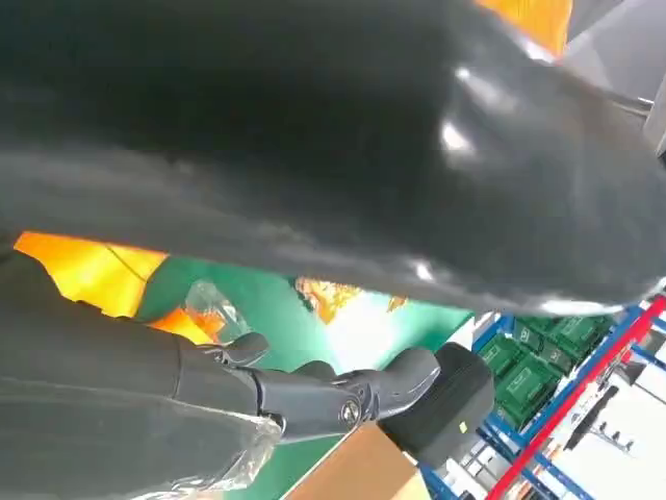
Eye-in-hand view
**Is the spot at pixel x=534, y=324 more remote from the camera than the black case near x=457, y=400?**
Yes.

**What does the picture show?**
A dark robotic hand holds a black object near a cardboard box over a green surface, with orange items and a blue and red rack of green containers nearby.

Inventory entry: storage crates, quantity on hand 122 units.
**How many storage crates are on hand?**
122 units

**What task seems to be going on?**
Handling an item over a box

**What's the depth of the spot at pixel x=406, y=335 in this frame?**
About 714 millimetres.

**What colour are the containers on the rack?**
Green

